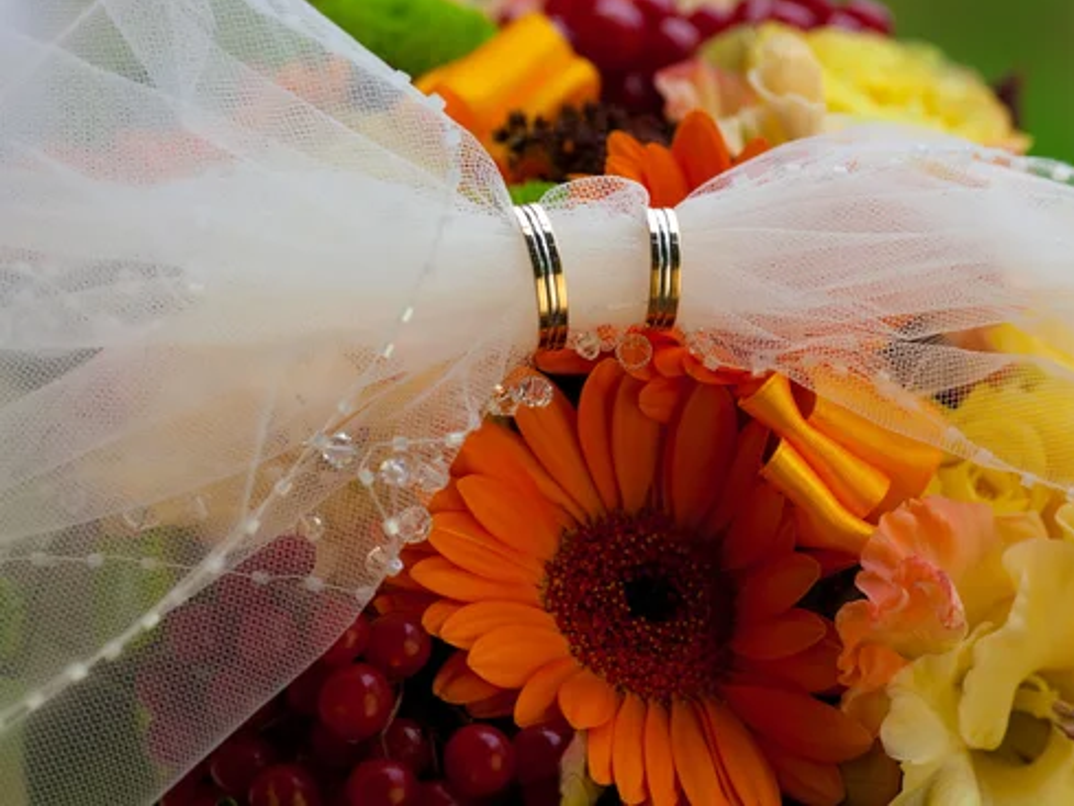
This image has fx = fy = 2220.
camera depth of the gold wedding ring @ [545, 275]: 0.301 m.
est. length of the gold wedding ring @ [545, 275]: 0.020 m.
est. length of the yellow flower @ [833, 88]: 0.063 m.
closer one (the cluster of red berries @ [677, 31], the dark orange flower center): The dark orange flower center.
